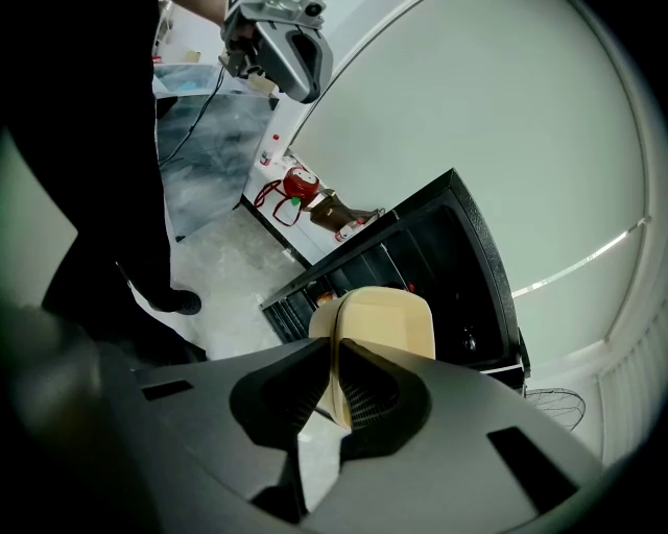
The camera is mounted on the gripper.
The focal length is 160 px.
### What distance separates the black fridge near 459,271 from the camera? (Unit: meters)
0.407 meters

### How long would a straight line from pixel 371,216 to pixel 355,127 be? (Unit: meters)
0.506 meters

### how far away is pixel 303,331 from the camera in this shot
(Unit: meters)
0.893 meters

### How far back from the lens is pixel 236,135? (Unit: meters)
0.514 meters

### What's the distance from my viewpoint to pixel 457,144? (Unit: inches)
21.3 inches

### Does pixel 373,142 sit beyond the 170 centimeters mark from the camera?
No

